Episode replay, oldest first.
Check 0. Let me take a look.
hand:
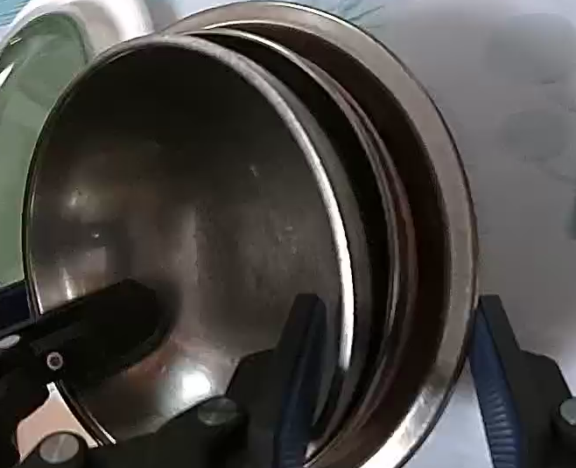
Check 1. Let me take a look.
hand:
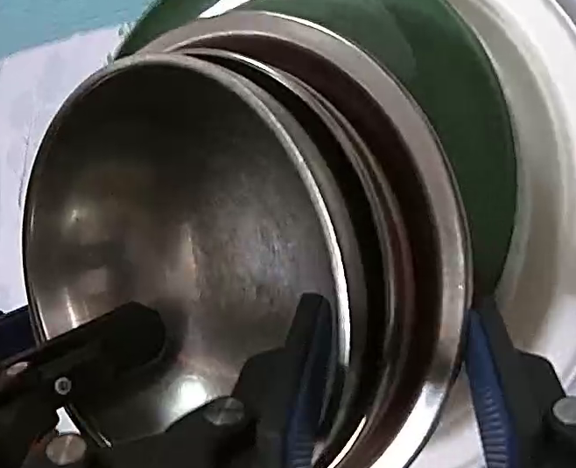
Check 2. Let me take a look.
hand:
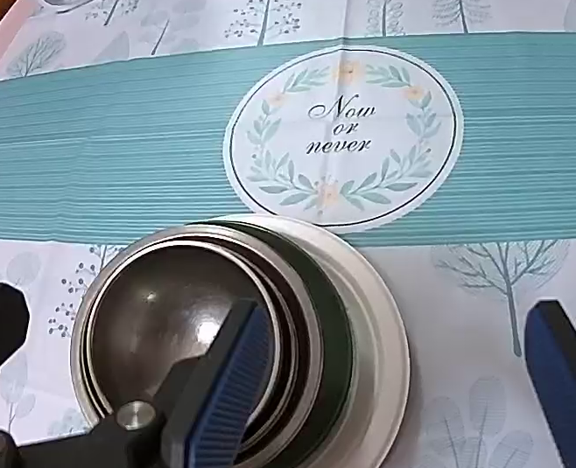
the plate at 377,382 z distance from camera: 315 millimetres.
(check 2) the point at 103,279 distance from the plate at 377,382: 172 millimetres.
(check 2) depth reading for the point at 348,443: 298 millimetres.
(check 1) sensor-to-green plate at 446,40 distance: 153 millimetres.
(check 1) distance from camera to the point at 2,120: 374 millimetres.
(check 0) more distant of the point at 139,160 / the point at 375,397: The point at 139,160.
